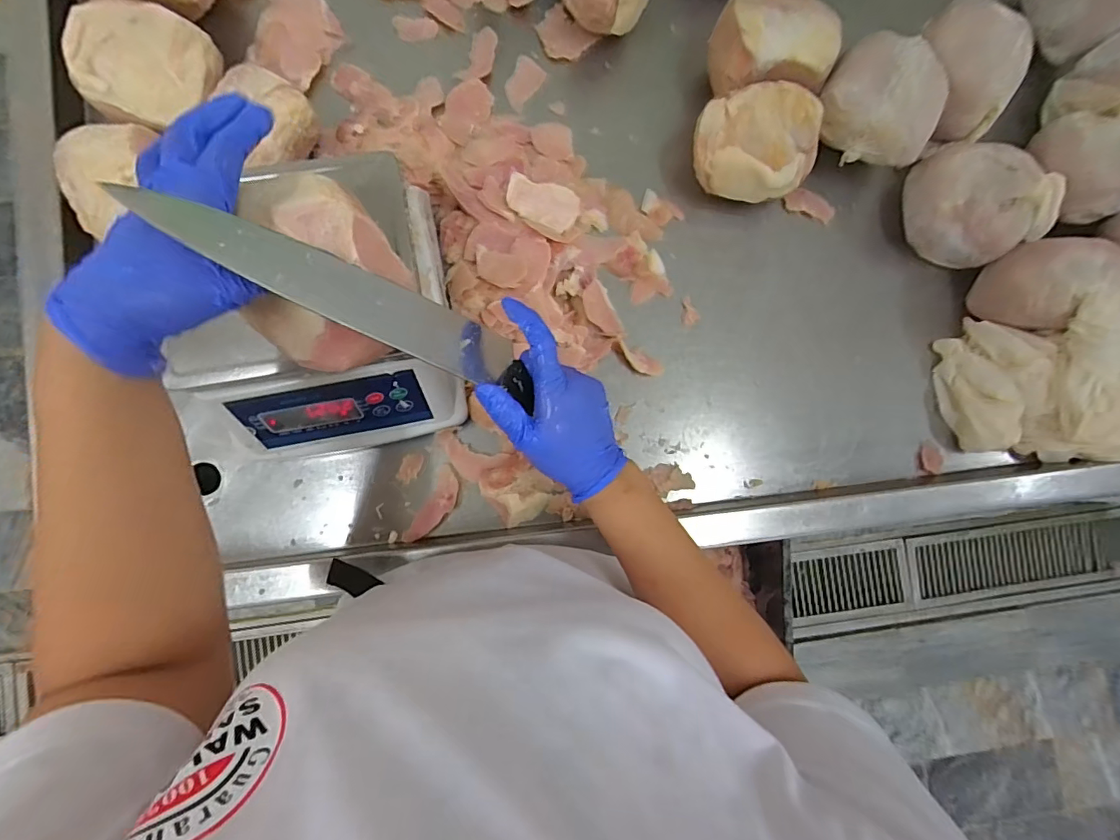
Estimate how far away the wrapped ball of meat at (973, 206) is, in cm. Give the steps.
Opposite edges: (901, 199), (1063, 199)
Real size ≈ 18.7 cm
Apparent size = 1063 − 901 = 162 px
Focal length ≈ 500 px
Distance from the camera = focal length × real size / apparent size = 500 × 18.7 / 162 = 57.7 cm
